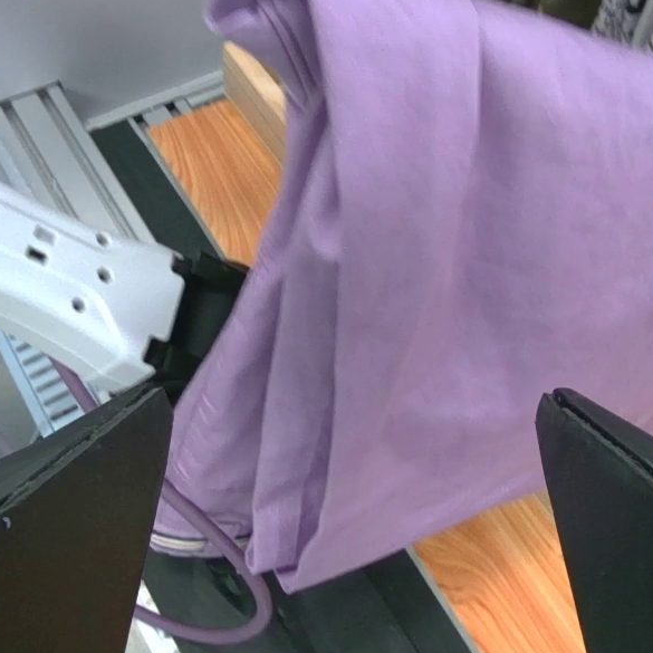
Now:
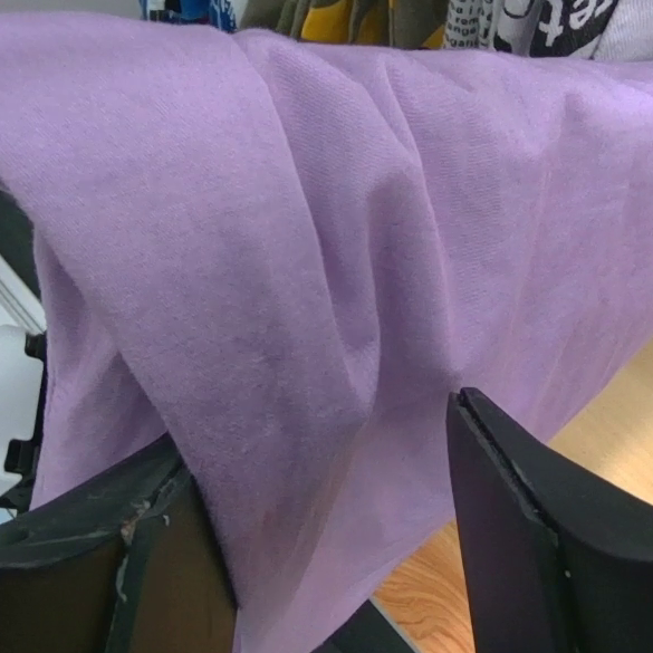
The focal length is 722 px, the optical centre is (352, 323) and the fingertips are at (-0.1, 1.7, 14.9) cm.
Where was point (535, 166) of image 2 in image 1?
out of view
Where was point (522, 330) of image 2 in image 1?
[623, 278]
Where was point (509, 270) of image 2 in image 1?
[623, 218]
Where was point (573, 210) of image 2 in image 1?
out of view
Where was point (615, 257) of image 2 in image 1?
out of view
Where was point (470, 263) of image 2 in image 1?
[597, 201]
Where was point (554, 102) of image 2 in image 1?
out of view
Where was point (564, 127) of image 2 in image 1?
out of view
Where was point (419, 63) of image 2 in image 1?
[596, 40]
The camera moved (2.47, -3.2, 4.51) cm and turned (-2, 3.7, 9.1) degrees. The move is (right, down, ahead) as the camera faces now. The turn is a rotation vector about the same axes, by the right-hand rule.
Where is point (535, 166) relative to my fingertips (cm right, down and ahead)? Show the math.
In image 1: out of view, so can't triangulate
Depth by eye: about 14.9 cm
Right of the camera = (x - centre x) * depth / focal length = (535 - 352) * 14.9 / 722 = 3.8 cm
Down from the camera = (y - centre y) * depth / focal length = (166 - 323) * 14.9 / 722 = -3.2 cm
Offset = (right, down, depth) - fingertips = (3.8, -3.2, 14.9) - (-0.1, 1.7, 14.9) = (3.9, -4.9, 0.0) cm
Between the fingers? no
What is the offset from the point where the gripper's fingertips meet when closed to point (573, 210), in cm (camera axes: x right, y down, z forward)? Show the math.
In image 1: out of view, so can't triangulate
Depth by eye: about 17.0 cm
Right of the camera = (x - centre x) * depth / focal length = (573 - 352) * 17.0 / 722 = 5.2 cm
Down from the camera = (y - centre y) * depth / focal length = (210 - 323) * 17.0 / 722 = -2.7 cm
Offset = (right, down, depth) - fingertips = (5.2, -2.7, 17.0) - (-0.1, 1.7, 14.9) = (5.3, -4.4, 2.1) cm
Between the fingers? no
